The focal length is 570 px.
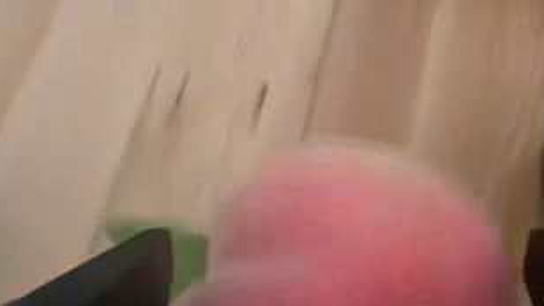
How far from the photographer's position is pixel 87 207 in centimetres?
17.9

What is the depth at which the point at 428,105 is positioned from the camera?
183 mm

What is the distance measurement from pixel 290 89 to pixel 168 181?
49 mm

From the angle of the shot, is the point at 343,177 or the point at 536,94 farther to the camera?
the point at 536,94

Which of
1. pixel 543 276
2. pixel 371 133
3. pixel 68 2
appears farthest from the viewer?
pixel 68 2

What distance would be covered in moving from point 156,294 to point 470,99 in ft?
0.417

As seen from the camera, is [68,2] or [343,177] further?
[68,2]

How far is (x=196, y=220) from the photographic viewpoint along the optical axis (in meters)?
0.175

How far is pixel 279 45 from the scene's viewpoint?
196 mm

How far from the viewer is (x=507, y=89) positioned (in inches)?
7.23

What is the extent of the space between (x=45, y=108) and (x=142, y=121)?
33 mm

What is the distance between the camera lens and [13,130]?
0.624ft

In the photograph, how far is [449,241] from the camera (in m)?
0.104

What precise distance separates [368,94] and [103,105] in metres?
0.087

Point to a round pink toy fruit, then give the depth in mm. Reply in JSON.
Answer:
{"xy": [347, 299], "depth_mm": 98}

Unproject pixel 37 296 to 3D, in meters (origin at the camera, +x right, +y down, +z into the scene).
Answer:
(-0.031, 0.019, 0.077)

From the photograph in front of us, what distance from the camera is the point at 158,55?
19.7cm

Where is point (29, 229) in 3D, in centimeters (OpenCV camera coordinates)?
(-7.3, 2.3, 17.7)
